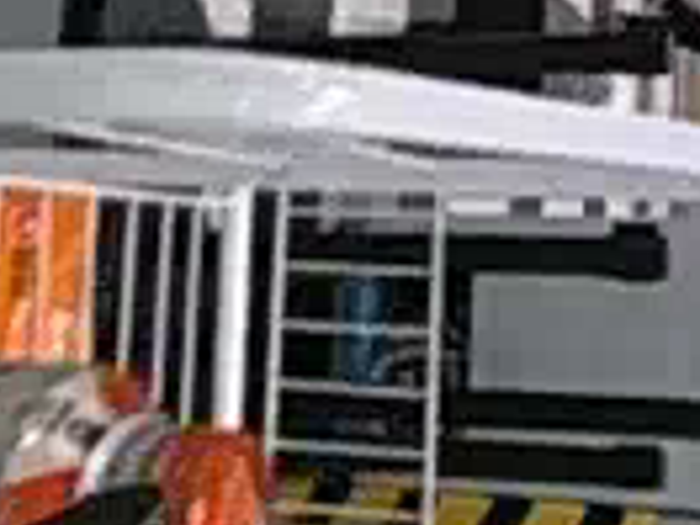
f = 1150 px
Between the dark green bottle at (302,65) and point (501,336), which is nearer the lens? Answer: not in this picture
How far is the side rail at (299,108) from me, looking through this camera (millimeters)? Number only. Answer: 270
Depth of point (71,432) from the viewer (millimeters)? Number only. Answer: 294
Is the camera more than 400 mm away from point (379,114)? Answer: no
